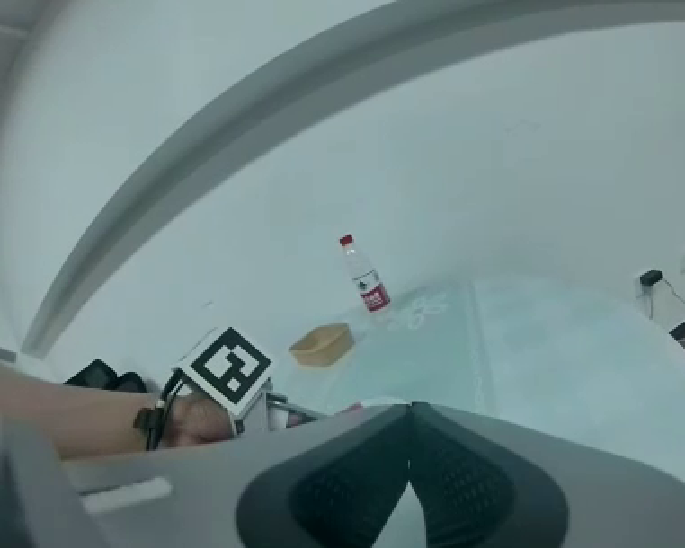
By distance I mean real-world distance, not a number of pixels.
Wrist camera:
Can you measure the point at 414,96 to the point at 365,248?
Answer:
512 mm
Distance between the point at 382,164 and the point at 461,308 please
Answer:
526 mm
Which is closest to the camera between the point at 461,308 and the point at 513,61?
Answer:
the point at 461,308
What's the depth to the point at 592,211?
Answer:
646 mm
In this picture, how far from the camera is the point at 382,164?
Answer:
813 mm
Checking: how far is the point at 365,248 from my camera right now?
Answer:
888 mm
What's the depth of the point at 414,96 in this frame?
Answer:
737 mm
